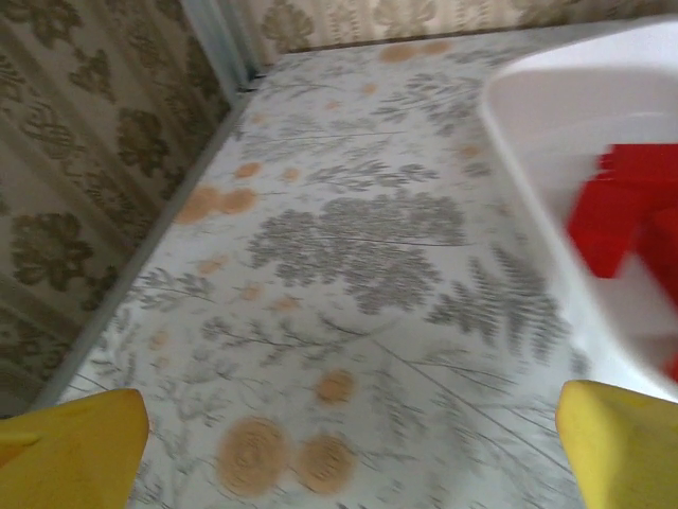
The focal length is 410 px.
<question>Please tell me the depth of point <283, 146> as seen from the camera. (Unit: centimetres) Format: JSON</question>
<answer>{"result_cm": 38.1}</answer>
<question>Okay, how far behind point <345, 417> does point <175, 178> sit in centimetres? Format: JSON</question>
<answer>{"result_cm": 24.3}</answer>
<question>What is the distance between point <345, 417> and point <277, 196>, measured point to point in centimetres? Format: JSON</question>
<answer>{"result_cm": 19.0}</answer>
